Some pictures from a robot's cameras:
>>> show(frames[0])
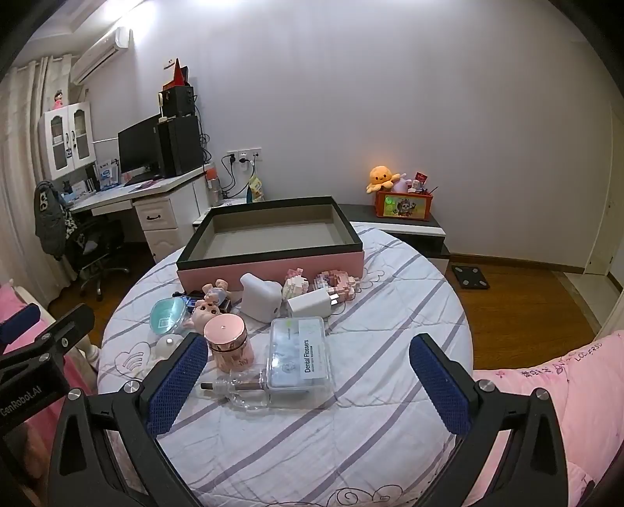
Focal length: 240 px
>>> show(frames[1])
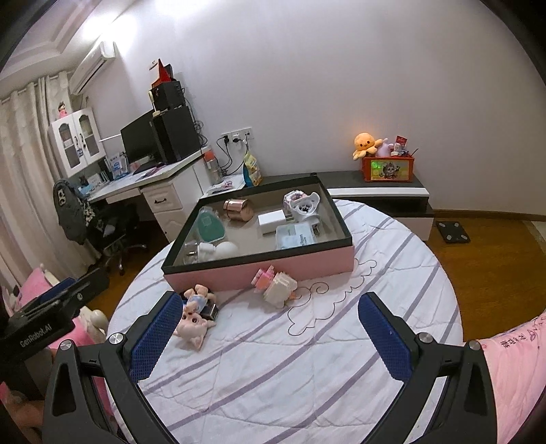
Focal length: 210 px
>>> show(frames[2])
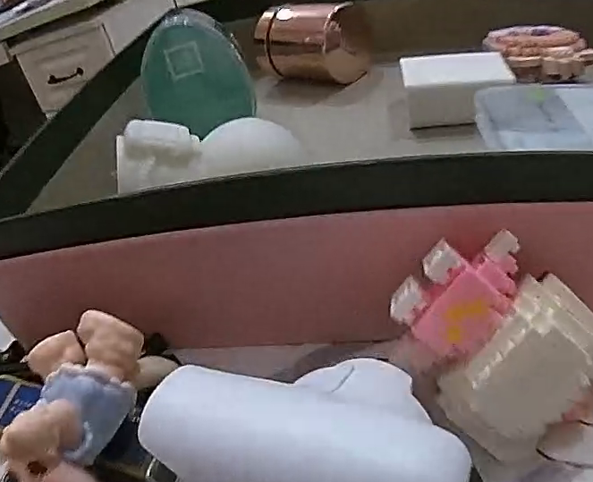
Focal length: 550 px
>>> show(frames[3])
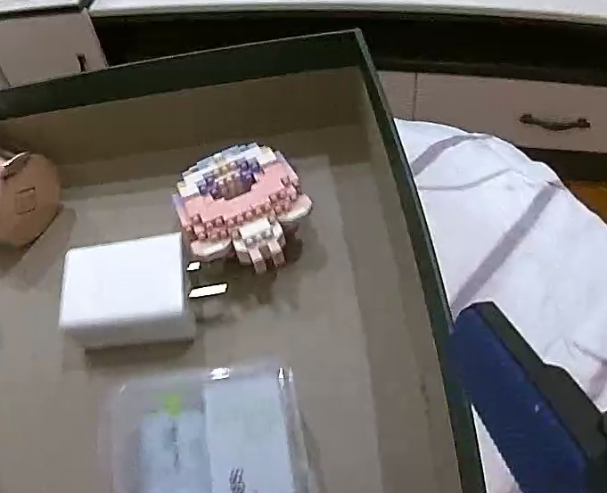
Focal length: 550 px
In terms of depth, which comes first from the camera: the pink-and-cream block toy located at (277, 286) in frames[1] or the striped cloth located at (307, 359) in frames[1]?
striped cloth

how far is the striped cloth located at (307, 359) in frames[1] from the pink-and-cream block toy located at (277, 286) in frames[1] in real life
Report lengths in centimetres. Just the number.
9.7

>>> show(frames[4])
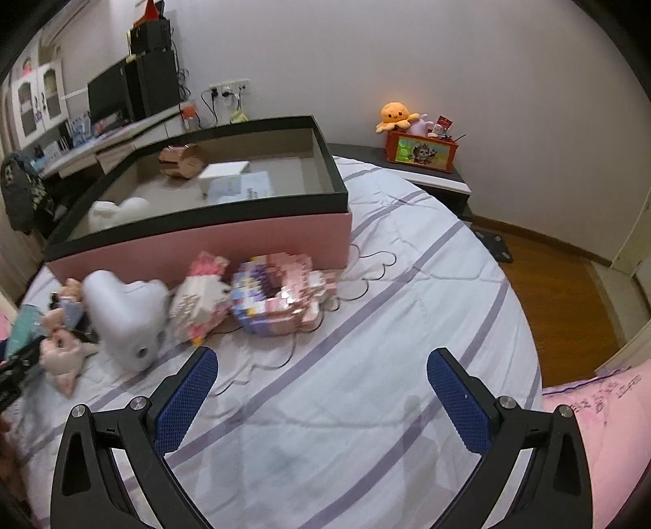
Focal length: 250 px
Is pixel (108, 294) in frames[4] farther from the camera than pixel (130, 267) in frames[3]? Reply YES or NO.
NO.

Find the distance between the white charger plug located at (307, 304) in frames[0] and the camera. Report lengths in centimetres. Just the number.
27.8

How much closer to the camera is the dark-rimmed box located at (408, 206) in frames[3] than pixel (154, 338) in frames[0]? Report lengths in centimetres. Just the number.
8.6

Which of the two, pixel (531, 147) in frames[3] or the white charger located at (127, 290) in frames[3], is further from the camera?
pixel (531, 147) in frames[3]

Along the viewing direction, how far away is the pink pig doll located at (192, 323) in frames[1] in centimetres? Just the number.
23.1

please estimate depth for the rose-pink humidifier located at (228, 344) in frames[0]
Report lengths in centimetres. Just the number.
21.5

